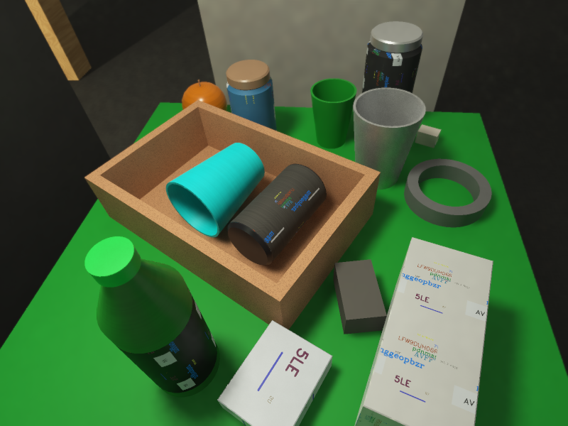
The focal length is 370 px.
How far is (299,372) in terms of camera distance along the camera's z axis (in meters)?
0.33

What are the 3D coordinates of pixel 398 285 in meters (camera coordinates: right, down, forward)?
(0.098, 0.062, 0.316)

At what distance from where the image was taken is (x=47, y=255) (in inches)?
26.98

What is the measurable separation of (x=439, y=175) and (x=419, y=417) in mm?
354

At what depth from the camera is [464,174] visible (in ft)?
1.64

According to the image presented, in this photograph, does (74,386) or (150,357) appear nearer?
(150,357)

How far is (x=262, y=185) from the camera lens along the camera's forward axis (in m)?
0.53

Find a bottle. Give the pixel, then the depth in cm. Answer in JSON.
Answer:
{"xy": [153, 318], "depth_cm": 25.1}

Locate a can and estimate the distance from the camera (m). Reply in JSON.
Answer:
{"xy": [277, 214], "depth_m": 0.411}

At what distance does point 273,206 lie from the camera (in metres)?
0.41

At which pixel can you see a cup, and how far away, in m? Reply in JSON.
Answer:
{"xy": [385, 140], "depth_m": 0.438}

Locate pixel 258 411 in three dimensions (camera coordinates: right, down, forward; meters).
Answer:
(-0.022, 0.169, 0.315)

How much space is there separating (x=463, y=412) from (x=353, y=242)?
234 millimetres

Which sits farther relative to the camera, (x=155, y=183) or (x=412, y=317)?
(x=155, y=183)

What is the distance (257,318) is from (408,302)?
6.61 inches

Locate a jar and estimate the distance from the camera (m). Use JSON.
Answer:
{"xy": [251, 92], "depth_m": 0.496}

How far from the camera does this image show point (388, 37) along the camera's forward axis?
1.609 ft

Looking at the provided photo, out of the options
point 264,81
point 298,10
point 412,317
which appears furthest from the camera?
point 298,10

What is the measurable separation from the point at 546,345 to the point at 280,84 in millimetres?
832

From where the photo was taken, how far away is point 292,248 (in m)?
0.45

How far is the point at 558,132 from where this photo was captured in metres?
1.49
